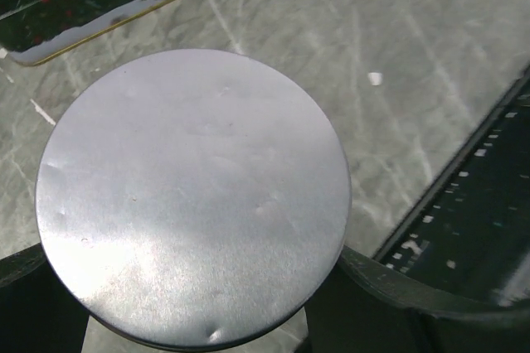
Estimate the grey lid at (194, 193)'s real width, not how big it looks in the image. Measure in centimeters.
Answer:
8.0 centimeters.
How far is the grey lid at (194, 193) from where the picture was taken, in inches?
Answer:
3.5 inches.
